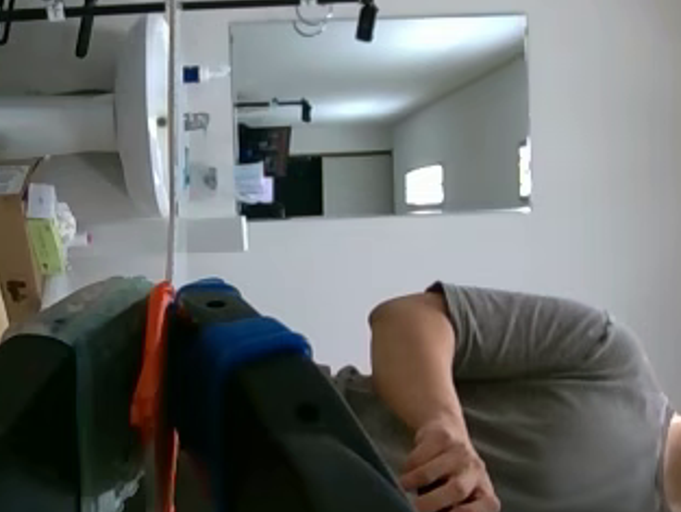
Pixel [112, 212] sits 235 cm from the camera.
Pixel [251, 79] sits 297 cm from the camera.
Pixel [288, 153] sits 302 cm from the camera.
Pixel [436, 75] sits 301 cm from the camera.
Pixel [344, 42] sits 278 cm from the camera.
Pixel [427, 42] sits 278 cm from the camera.
